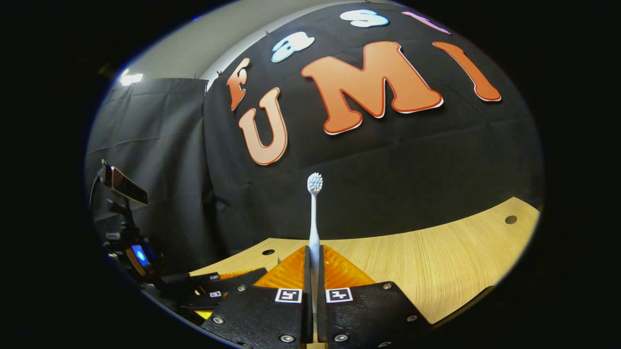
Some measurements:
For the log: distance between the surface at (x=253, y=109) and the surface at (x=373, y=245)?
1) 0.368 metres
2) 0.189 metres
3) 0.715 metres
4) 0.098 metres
3) 0.715 metres

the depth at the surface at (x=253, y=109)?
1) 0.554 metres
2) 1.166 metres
1) 0.554 metres

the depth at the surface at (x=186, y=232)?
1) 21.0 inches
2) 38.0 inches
1) 21.0 inches

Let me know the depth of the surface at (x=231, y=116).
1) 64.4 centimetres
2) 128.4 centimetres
1) 64.4 centimetres

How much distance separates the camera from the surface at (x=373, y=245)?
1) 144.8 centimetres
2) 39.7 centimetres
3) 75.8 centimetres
2) 39.7 centimetres

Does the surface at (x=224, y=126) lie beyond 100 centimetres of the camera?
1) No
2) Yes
1) No

